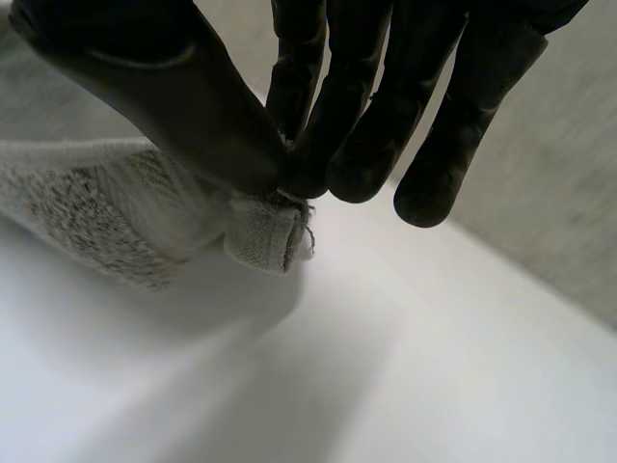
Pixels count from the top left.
The depth of the surface at (591, 194) is 51.3 centimeters.
The actual distance between the surface at (83, 422) and the surface at (542, 417) is close to 35.3 centimeters.
The real-world distance between the surface at (562, 99) and the surface at (591, 194) is approximately 13.4 centimeters.
The camera sees the surface at (562, 99) at a depth of 50.5 centimeters.
Seen from the camera, of the surface at (83, 422) and the surface at (577, 123) the further one is the surface at (577, 123).
Seen from the camera, the surface at (29, 363) lies at a depth of 21.4 centimeters.
The surface at (308, 382) appears at a camera distance of 27.2 centimeters.
From where the picture was taken, the surface at (542, 417) is about 32.6 centimeters away.
